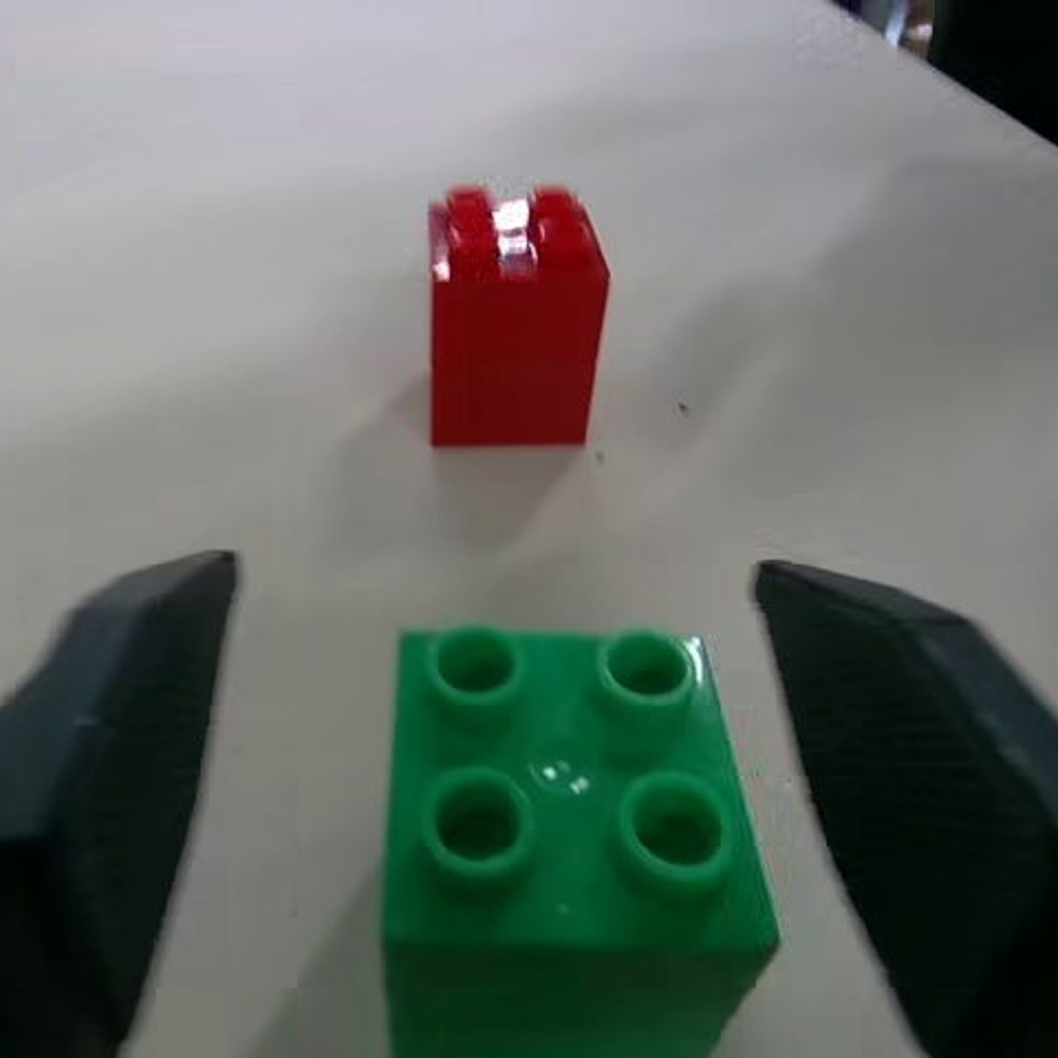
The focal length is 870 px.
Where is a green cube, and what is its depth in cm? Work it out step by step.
Location: (574, 851)
Edges: (386, 840), (757, 840)
Apparent size = 757 - 386 = 371 px
Actual size ~ 3.4 cm
Depth = focal length * actual size / apparent size = 870 * 3.4 / 371 = 8.0 cm
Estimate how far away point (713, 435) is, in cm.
17.6
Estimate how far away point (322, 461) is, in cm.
17.3
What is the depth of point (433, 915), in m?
0.076
